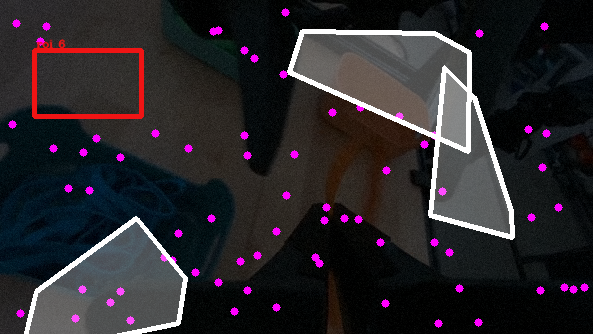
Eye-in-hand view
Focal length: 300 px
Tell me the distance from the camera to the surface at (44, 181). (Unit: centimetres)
Approximately 21.1 centimetres

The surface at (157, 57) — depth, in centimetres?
Approximately 33.8 centimetres

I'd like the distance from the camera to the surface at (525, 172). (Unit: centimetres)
Approximately 269.4 centimetres

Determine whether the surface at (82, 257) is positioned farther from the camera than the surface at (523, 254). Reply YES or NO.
NO

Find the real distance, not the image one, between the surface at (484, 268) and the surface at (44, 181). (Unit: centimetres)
Approximately 207.4 centimetres

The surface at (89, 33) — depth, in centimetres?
Approximately 31.2 centimetres

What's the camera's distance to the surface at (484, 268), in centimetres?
Approximately 174.8 centimetres

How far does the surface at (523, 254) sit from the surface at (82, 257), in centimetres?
Approximately 253.1 centimetres

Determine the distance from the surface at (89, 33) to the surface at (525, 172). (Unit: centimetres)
Approximately 329.8 centimetres

